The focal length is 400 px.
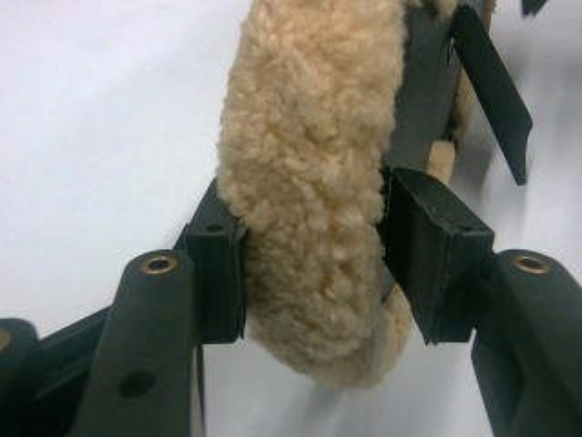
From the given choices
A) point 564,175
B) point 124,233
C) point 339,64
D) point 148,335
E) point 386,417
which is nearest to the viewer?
point 148,335

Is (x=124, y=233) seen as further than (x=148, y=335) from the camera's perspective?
Yes

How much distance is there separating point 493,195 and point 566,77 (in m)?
0.153

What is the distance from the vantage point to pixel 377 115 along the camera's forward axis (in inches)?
3.28

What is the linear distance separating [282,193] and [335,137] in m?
0.017

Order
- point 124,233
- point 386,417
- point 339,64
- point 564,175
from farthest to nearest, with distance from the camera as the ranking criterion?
point 564,175 → point 124,233 → point 386,417 → point 339,64

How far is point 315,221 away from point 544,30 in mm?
355

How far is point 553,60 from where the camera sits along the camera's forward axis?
0.295 metres

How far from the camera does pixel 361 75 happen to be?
0.083 meters

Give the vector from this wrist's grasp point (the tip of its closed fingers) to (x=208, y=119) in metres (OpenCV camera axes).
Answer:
(-0.054, -0.053, 0.121)

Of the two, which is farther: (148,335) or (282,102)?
(282,102)

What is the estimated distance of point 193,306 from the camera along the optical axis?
0.070 metres

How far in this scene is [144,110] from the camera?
23.0cm

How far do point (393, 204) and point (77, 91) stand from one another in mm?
218

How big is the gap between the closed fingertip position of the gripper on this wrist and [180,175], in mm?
114

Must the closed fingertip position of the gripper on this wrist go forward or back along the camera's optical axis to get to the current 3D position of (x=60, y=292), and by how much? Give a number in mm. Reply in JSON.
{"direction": "forward", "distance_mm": 51}

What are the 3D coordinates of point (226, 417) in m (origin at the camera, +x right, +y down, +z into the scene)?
(-0.022, 0.068, 0.135)

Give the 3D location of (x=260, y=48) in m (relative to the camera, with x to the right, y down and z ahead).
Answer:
(-0.007, -0.037, 0.086)

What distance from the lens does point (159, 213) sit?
7.30 inches

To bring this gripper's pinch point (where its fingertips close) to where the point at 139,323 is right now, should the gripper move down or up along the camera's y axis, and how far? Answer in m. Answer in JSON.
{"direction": "down", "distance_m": 0.021}

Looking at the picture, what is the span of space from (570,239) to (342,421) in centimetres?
14.3

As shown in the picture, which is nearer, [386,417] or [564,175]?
[386,417]

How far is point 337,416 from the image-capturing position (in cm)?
13.7

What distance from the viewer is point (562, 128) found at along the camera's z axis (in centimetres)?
24.3

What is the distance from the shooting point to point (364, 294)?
91 millimetres

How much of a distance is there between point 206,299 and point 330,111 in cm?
4.8

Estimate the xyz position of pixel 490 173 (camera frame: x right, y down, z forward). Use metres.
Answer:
(0.109, -0.025, 0.214)
